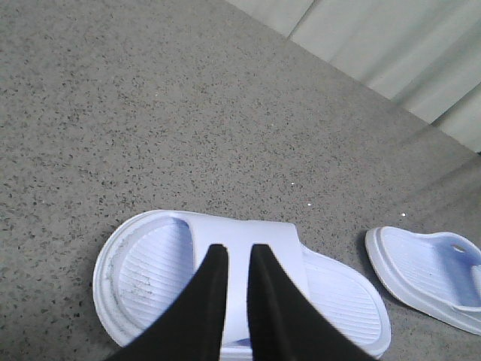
<question>Relative to my fingertips, how far to the side is the slipper @ (147, 261)? (Unit: m) Answer in JSON. Use signs: + is right.</question>
<answer>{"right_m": -0.056}</answer>
<question>What is the depth value of the slipper @ (147, 261)? (Unit: m) Answer in JSON.</question>
<answer>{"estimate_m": 0.229}</answer>
